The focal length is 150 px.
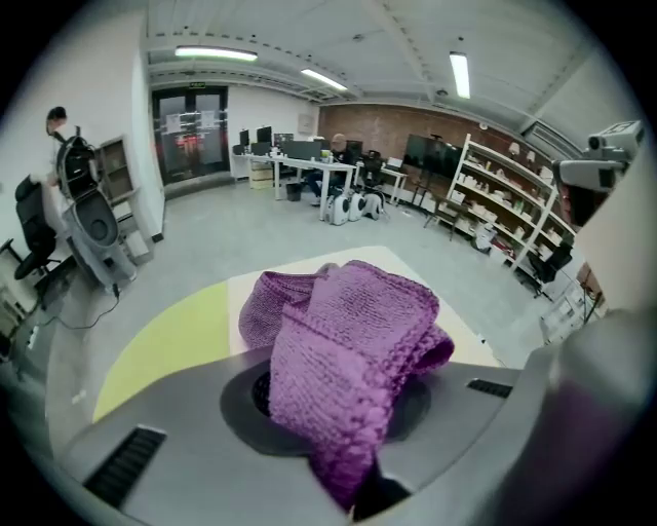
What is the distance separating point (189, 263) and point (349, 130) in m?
5.160

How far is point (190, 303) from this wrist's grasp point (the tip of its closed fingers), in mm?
244

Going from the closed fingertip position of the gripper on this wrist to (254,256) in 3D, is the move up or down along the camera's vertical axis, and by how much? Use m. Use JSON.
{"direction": "up", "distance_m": 0.117}

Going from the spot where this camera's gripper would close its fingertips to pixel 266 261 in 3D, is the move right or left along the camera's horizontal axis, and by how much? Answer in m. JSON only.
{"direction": "left", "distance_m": 0.557}

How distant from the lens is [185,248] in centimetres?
136.5

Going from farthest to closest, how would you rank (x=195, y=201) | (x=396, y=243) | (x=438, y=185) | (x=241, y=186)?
1. (x=241, y=186)
2. (x=438, y=185)
3. (x=195, y=201)
4. (x=396, y=243)

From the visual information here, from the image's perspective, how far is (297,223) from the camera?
202.1 cm

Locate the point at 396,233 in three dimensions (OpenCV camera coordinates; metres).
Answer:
(1.078, -0.438, 2.169)

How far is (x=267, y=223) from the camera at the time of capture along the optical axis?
1.949 metres

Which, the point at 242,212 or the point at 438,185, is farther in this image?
the point at 438,185

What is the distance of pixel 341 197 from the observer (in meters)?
1.877

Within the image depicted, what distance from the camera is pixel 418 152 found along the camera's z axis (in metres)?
2.679

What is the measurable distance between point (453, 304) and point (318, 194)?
2430 mm

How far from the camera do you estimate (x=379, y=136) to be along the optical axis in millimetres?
3362

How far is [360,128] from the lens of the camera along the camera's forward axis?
3.556m

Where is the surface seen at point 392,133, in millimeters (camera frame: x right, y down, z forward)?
(1759, -3376, 3114)

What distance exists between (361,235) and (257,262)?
1.314 meters

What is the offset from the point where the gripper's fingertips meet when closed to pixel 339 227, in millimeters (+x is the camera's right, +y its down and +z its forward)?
(188, -535, 1952)

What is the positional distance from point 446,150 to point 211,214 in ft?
14.977

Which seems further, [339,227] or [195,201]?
[195,201]

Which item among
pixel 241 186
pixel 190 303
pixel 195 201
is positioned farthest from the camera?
pixel 241 186

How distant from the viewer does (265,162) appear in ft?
9.602

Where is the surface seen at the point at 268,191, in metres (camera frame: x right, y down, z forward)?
(-1.217, -1.541, 3.051)

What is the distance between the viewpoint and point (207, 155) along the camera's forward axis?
2.892m

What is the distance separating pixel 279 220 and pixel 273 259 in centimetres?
84.0

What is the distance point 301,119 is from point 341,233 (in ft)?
15.590

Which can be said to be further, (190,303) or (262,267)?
(262,267)
